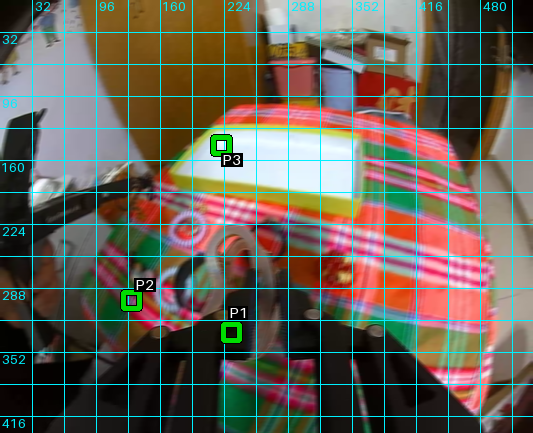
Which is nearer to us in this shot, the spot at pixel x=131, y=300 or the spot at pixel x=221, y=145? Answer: The spot at pixel x=131, y=300
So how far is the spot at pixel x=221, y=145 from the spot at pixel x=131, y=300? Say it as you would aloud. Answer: Thirty-one centimetres
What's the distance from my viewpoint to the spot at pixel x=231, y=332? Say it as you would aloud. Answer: Seven centimetres
